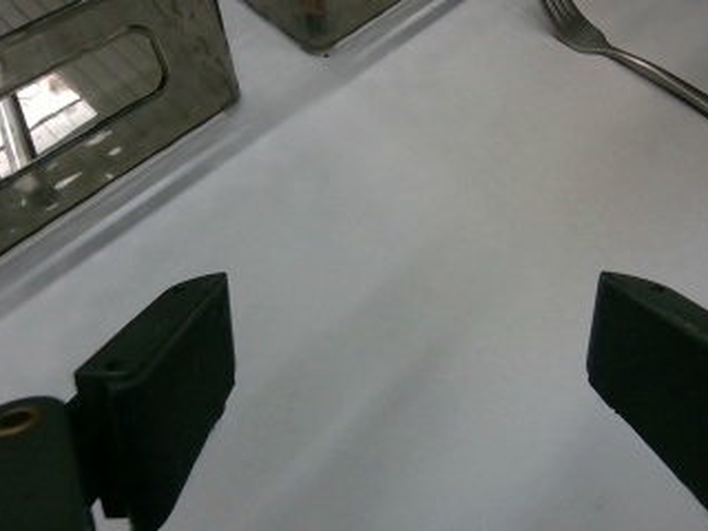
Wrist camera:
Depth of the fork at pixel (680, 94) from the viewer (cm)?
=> Approximately 24 centimetres
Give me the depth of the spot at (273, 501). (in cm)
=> Approximately 16 centimetres
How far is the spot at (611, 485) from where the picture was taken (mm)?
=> Approximately 165 millimetres
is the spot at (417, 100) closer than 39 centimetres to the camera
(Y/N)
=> Y
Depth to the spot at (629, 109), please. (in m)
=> Approximately 0.24 metres
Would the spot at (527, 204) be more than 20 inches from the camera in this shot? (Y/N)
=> N
